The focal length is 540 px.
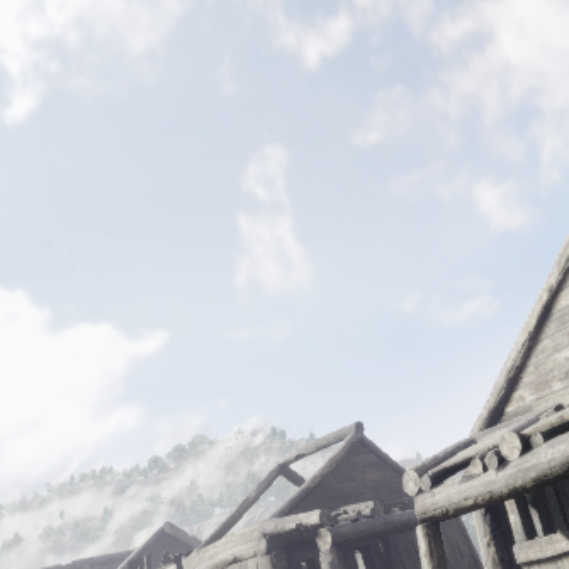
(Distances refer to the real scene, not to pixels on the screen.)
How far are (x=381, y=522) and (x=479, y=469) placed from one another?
24.9 ft

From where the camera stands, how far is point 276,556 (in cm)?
1532

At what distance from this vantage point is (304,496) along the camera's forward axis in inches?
681

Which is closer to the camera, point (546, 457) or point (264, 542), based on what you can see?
point (546, 457)

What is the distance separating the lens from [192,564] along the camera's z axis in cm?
1829

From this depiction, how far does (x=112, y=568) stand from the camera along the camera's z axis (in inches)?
1241

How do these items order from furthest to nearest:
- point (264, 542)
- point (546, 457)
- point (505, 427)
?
point (264, 542) → point (505, 427) → point (546, 457)

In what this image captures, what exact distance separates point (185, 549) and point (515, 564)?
74.4 feet

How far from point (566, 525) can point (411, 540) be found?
10681 millimetres

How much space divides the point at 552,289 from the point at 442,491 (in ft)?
15.1

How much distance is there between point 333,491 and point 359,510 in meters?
2.90

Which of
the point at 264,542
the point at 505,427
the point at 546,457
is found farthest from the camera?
the point at 264,542

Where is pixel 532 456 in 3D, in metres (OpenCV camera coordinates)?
(3.87, 2.66, 8.00)

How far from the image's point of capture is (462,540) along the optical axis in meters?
20.5

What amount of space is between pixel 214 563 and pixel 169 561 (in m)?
6.42

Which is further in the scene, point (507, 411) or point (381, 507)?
point (381, 507)

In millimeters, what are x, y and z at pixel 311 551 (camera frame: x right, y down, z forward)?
(965, 7759, 16256)

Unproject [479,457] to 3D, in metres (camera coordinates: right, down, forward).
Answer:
(3.36, 2.94, 8.91)

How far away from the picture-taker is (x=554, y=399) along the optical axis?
33.8 feet

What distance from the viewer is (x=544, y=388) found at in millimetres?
10504

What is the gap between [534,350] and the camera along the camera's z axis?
35.4 feet

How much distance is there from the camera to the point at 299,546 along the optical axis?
1624cm

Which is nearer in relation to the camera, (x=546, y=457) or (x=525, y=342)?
(x=546, y=457)
